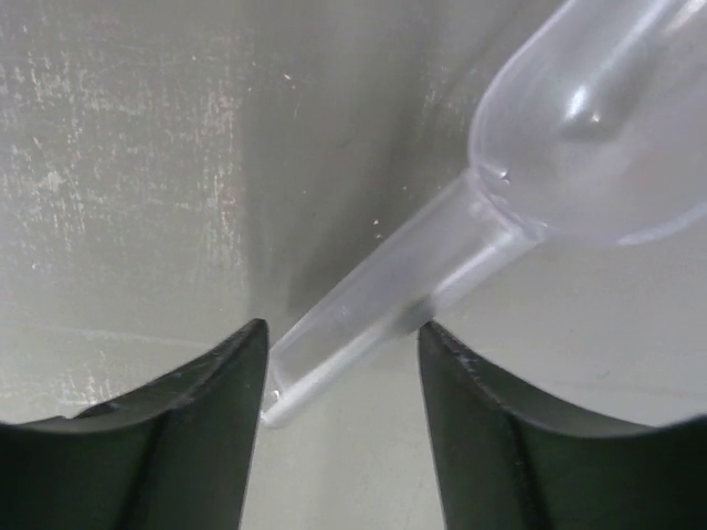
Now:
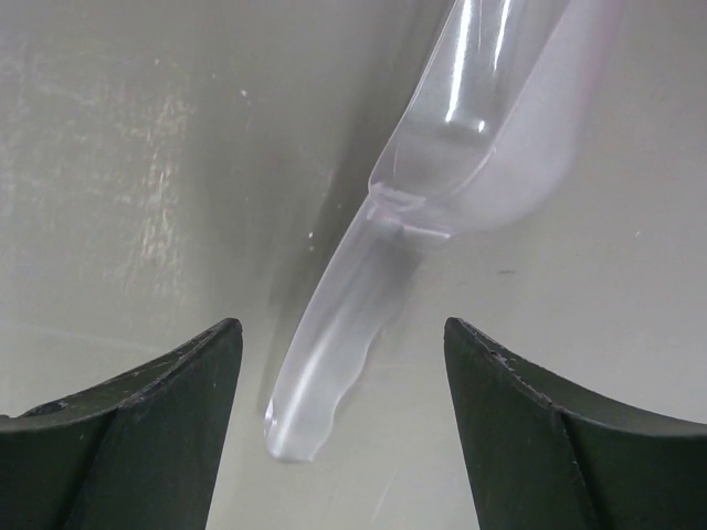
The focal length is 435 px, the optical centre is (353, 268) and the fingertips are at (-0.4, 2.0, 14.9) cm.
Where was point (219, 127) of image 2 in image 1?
[266, 119]
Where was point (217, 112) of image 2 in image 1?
[262, 102]
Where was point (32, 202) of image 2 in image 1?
[101, 219]
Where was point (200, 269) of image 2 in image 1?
[265, 269]
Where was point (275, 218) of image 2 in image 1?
[334, 208]
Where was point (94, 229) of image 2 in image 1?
[160, 238]
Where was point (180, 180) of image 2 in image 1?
[234, 180]
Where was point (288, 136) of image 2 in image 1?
[341, 118]
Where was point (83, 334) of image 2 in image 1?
[165, 338]
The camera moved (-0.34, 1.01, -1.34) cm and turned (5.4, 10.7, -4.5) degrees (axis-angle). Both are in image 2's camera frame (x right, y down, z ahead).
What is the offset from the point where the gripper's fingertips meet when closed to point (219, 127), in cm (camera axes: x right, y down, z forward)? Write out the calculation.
In image 1: (266, 119)
Lens distortion: small
With the camera's turn undone = (266, 119) rotated by (-5.4, -10.7, 4.5) degrees = (192, 147)
Shift in x = 192 − 219 = -27 px
Pixels from centre = 192 − 353 = -161 px
Depth = (focal length × move right − pixels from centre × move ahead) / shift = (435 × (-0.34) − (-161) × (-1.34)) / (-27) = (-147.9 − 215.74) / (-27) = -363.64 / (-27) = 13.5 cm
Right of the camera = (x − centre x) × depth / focal length = (219 − 353) × 13.5 / 435 = -4.2 cm
Down from the camera = (y − centre y) × depth / focal length = (127 − 268) × 13.5 / 435 = -4.4 cm
Offset = (right, down, depth) − fingertips = (-4.2, -4.4, 13.5) − (-0.4, 2.0, 14.9) = (-3.8, -6.4, -1.4) cm
Between the fingers? no
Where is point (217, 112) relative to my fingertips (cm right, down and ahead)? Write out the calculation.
In image 1: (262, 102)
Lens distortion: small
With the camera's turn undone = (262, 102) rotated by (-5.4, -10.7, 4.5) degrees = (190, 130)
Shift in x = 190 − 217 = -27 px
Pixels from centre = 190 − 353 = -163 px
Depth = (focal length × move right − pixels from centre × move ahead) / shift = (435 × (-0.34) − (-163) × (-1.34)) / (-27) = (-147.9 − 218.42) / (-27) = -366.32 / (-27) = 13.6 cm
Right of the camera = (x − centre x) × depth / focal length = (217 − 353) × 13.6 / 435 = -4.3 cm
Down from the camera = (y − centre y) × depth / focal length = (112 − 268) × 13.6 / 435 = -4.9 cm
Offset = (right, down, depth) − fingertips = (-4.3, -4.9, 13.6) − (-0.4, 2.0, 14.9) = (-3.9, -6.9, -1.3) cm
Between the fingers? no
